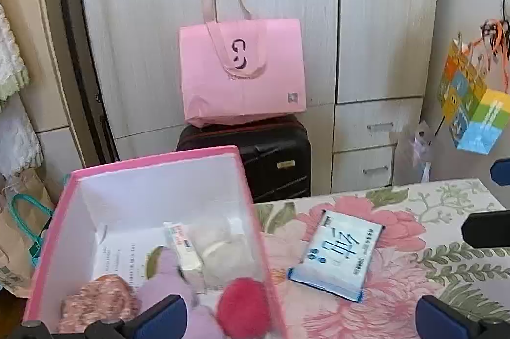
closer to camera: the black suitcase at pixel (264, 157) or the purple plush at pixel (176, 284)?
1. the purple plush
2. the black suitcase
1.
Measure the width of the blue-white tissue pack at pixel (335, 254) from the image.
1. 7.3 centimetres
2. 19.5 centimetres
3. 31.8 centimetres
4. 12.0 centimetres
1.
I'm trying to figure out if the pink bag at pixel (242, 69) or the floral table at pixel (391, 328) is closer to the camera. Which?
1. the pink bag
2. the floral table
2.
So which is further, the pink box at pixel (50, 254) or the blue-white tissue pack at pixel (335, 254)?
1. the blue-white tissue pack
2. the pink box
1.
What distance is there between the purple plush at pixel (176, 284) and the floral table at pixel (391, 328)?
1. 36.2 centimetres
2. 22.1 centimetres
3. 13.5 centimetres
2.
